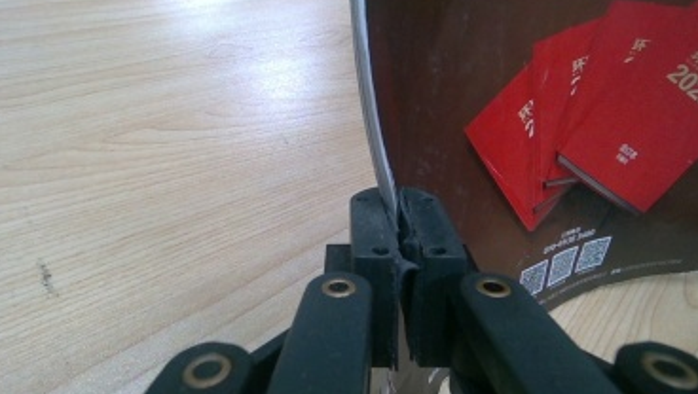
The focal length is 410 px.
What distance is the spot at (80,101) from the camera at? Answer: ~21.4cm
Checking: how far is the spot at (296,175) from my camera right now? Answer: ~21.2cm
How far away from the viewer does the spot at (524,209) sit? Answer: ~16.6cm
How far into the scene is the spot at (10,326), counting from the camera? Answer: ~14.0cm
